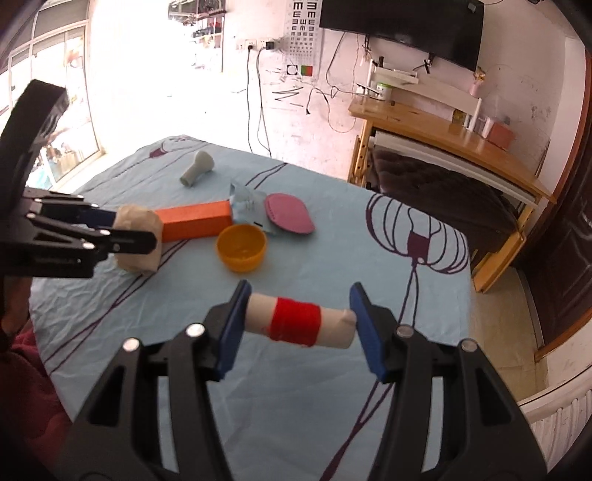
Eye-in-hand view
Between the spot at pixel <298, 156> and the ball located at <138, 259>, what's the distance, in cm? Tell me briefly.
~156.1 centimeters
Find the depth of the ball located at <138, 259>. (Unit: cm) Tell me briefly.
15.2 centimeters.
Depth to the spot at pixel <164, 83>, please. (Unit: cm) Tell me briefly.
Looks like 145.2 centimeters.
How far is the spot at pixel <289, 410> from where the picture was taken, in cm? Tell me briefly.
Roughly 10.7 centimeters from the viewpoint.
Need depth of the spot at pixel <368, 193> from the camera. (Unit: cm) Answer in a sentence.
It's about 28.1 centimeters away.
